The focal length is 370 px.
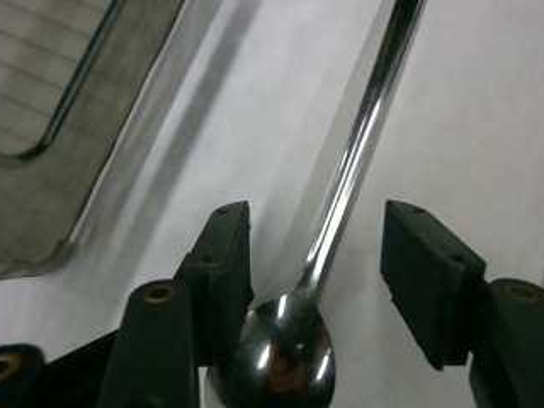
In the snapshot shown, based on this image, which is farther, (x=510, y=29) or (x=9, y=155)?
(x=510, y=29)

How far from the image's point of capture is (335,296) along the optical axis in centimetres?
11.8

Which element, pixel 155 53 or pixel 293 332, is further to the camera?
pixel 155 53

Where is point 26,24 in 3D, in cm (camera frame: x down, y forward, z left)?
(-6.3, 13.1, 8.6)

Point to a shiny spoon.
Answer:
(352, 160)

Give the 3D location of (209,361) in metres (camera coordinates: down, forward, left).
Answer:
(0.030, 0.071, 0.012)

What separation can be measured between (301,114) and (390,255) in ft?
0.191

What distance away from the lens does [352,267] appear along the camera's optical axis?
0.118 m

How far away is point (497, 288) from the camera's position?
63 millimetres

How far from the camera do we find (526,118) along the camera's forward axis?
121 millimetres

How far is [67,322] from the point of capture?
0.399 ft

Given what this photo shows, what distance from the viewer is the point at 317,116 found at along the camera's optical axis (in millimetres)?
125

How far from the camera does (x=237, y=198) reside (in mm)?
124

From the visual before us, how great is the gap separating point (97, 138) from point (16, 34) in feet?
0.166

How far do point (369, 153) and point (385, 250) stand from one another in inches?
1.47

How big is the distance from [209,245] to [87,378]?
3.1 centimetres

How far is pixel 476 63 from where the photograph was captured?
0.124m

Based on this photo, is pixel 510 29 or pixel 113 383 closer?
pixel 113 383
